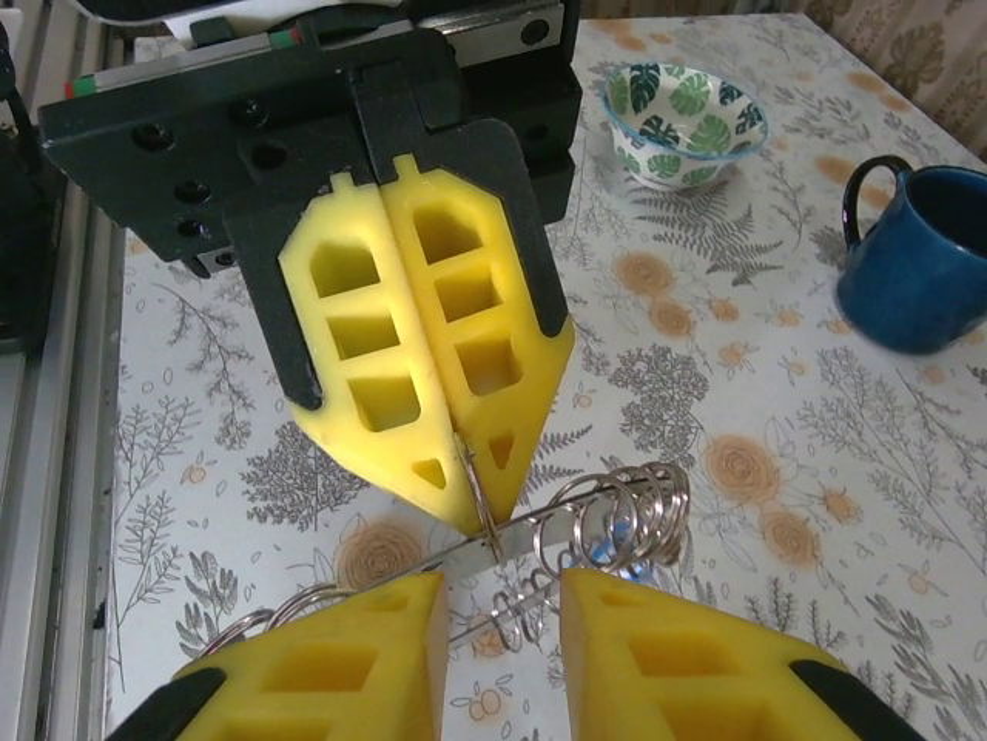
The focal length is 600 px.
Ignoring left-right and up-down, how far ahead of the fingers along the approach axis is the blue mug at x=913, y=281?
26.5 cm ahead.

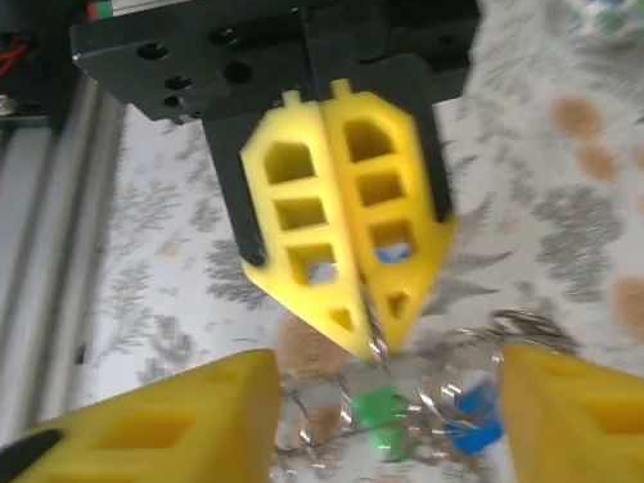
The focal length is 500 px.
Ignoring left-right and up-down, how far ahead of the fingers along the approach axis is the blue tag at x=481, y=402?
11.0 cm ahead.

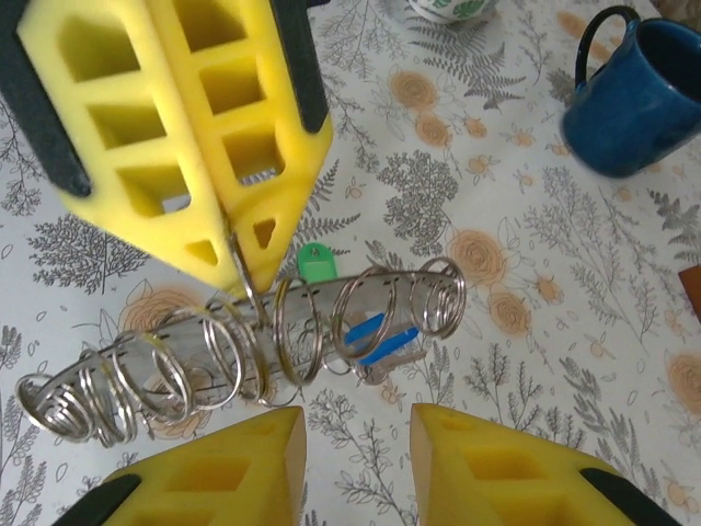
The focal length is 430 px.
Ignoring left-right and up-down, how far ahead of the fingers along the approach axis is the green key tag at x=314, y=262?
15.8 cm ahead.

